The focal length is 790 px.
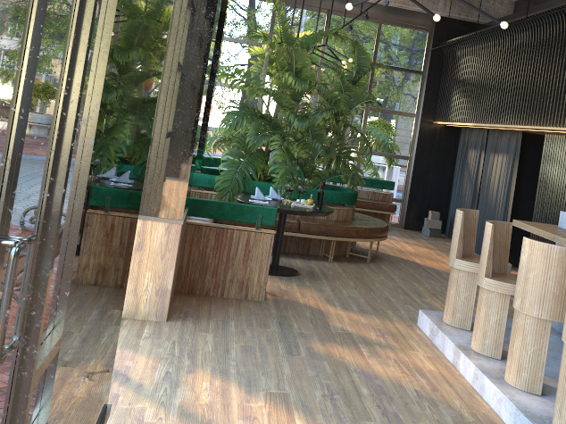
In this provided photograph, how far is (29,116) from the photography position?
4.28ft

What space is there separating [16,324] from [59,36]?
45 cm

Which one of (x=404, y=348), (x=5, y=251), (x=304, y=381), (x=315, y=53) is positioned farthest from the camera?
(x=315, y=53)

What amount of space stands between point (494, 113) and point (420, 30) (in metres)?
3.80

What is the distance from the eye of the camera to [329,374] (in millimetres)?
5536

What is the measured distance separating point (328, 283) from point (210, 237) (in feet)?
5.95

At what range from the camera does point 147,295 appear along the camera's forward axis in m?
6.37

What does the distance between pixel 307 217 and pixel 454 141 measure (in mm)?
5260

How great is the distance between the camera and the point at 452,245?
22.1 ft

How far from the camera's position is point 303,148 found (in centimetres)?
1152

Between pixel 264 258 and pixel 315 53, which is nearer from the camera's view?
pixel 264 258

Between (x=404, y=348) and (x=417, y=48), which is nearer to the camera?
(x=404, y=348)

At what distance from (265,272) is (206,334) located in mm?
1357

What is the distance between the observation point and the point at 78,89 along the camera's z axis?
1305 millimetres

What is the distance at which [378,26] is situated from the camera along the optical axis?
14329mm

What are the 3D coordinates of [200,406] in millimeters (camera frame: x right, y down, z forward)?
(-437, 1072, 4715)

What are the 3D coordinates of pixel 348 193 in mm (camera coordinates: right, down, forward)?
(857, -240, 10493)

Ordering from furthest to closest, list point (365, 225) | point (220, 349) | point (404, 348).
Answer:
point (365, 225), point (404, 348), point (220, 349)

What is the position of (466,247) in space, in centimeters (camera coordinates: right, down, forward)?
(161, 33, 694)

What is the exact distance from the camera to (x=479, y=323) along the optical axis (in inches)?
233

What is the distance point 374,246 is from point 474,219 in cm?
494

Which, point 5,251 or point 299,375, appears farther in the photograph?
point 299,375

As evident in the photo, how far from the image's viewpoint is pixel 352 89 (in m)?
10.8
